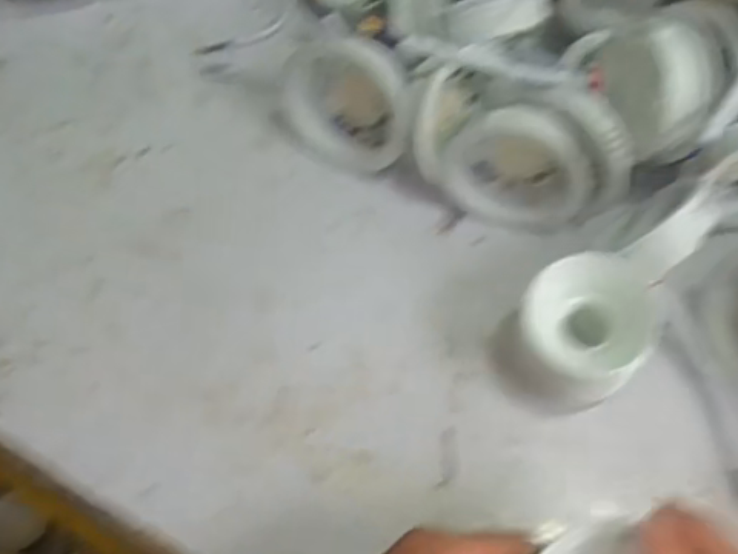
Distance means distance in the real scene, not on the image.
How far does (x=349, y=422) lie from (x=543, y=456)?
0.306 feet

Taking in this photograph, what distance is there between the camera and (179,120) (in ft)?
1.595

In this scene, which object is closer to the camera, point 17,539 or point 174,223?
point 174,223

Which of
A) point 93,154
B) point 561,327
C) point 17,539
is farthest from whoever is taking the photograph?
point 17,539

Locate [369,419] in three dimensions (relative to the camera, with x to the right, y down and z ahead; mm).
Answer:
(1, 68, 418)

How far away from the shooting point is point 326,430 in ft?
1.368

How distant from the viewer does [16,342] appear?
0.440 meters

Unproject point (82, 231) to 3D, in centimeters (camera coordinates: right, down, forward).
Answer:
(-14.8, -2.3, 46.2)

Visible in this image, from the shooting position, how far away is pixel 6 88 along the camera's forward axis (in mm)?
502

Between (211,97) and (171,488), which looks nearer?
(171,488)

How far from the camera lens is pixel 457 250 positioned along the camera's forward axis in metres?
0.451

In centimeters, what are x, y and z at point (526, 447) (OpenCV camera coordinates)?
(7.5, 8.1, 41.0)

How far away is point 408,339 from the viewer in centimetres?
43.1

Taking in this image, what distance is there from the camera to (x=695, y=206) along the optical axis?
391mm

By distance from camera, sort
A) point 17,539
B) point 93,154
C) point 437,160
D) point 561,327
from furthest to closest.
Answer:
point 17,539
point 93,154
point 437,160
point 561,327

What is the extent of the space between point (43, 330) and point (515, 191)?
251 millimetres

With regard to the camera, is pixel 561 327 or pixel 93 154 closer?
pixel 561 327

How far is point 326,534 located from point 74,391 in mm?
140

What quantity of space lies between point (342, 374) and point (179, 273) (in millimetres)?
99

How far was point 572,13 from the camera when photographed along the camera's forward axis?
1.551ft

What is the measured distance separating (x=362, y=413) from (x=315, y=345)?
0.041 m

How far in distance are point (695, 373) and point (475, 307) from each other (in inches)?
4.37

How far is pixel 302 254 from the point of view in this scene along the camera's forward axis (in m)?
0.447
